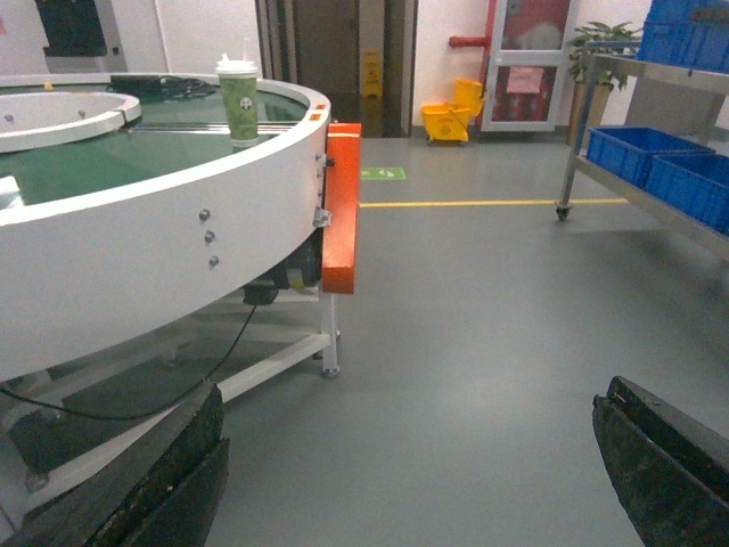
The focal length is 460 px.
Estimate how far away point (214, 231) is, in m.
0.811
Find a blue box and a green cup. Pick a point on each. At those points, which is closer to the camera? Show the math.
Blue box: pixel (623, 150), depth ≈ 215.9 cm
Green cup: pixel (236, 74), depth ≈ 98.1 cm
Compare the depths: 98.1 < 215.9
Closer to the camera: green cup
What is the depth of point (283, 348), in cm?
157.1
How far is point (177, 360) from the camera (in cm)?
160.1
